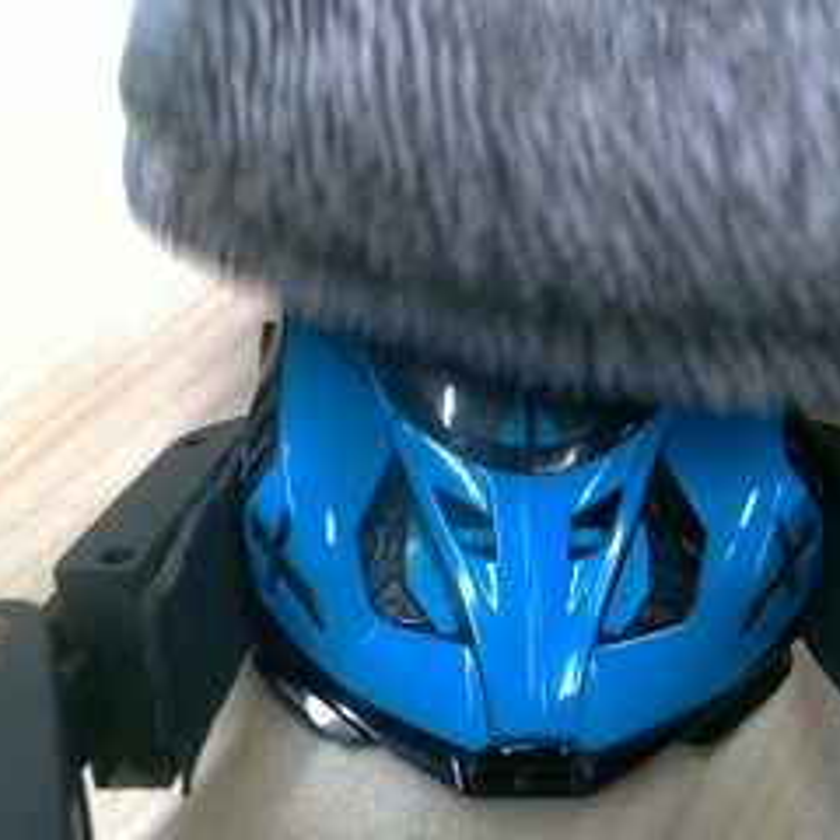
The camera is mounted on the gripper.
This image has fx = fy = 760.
[request] What width must the gripper clear to close on the blue toy car? In cm, please. Answer in JSON.
[reply] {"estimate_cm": 5.6}
[request] What's the depth to the grey towel? In cm, please. Answer in JSON.
[reply] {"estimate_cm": 6.5}
[request] At what distance from the camera does the blue toy car appear? In cm, please. Answer in JSON.
[reply] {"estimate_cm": 7.5}
[request] What is the distance between the grey towel at (719,201) and the blue toy car at (533,551), measured point to point? In cm, please. Answer in JSON.
[reply] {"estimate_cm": 3.6}
